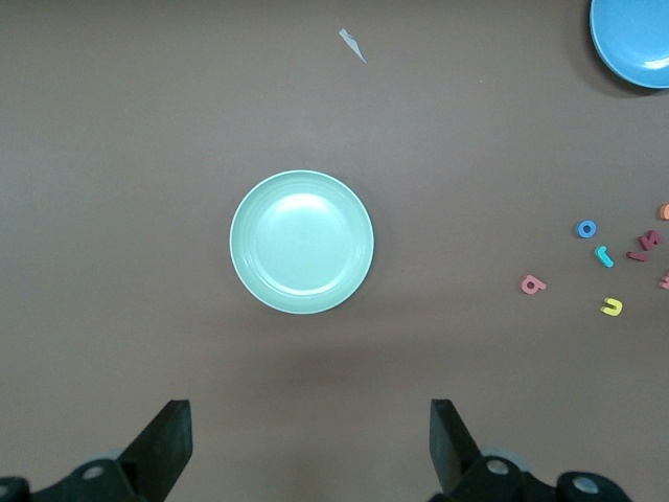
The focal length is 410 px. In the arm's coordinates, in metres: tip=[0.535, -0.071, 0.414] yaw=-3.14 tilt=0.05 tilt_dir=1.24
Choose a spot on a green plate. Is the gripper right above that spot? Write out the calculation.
Green plate: pixel (302, 243)
Going straight down, the gripper lands at: (335, 259)
Error right in the image: about -0.046 m
Error up in the image: about 0.024 m
Image right, in the arm's axes = (cos(yaw), sin(yaw)) = (cos(-3.14), sin(-3.14)) = (-1.000, -0.002)
Image up, in the arm's axes = (-sin(yaw), cos(yaw)) = (0.002, -1.000)
Move = error right * image right + error up * image up = -0.046 * (-1.000, -0.002) + 0.024 * (0.002, -1.000) = (0.046, -0.024) m
Goal = tip + move = (0.535, -0.071) + (0.046, -0.024) = (0.581, -0.095) m
Length of the move = sqrt(0.046^2 + (-0.024)^2) = 0.052 m
Lined up (within 0.02 m)? 0.052 >= 0.02, so no
